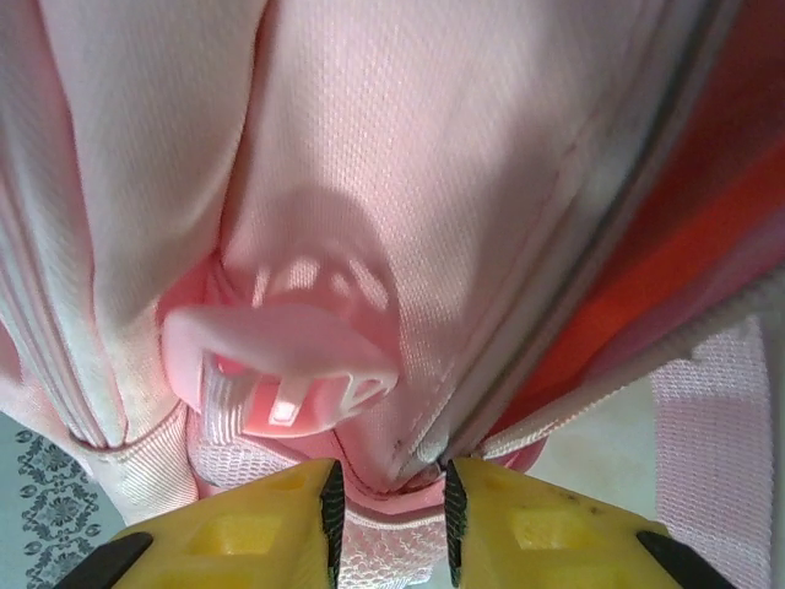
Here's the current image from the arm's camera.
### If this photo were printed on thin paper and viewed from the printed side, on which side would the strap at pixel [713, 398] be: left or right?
right

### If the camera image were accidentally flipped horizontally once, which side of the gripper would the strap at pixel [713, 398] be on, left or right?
left

